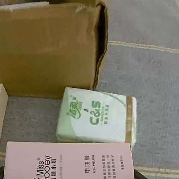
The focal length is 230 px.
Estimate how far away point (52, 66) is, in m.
0.175
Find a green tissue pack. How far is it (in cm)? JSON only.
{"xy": [97, 117], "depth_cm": 18.1}
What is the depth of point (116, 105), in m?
0.187
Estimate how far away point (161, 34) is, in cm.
26.7
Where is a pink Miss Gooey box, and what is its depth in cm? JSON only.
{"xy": [68, 174], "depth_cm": 11.5}
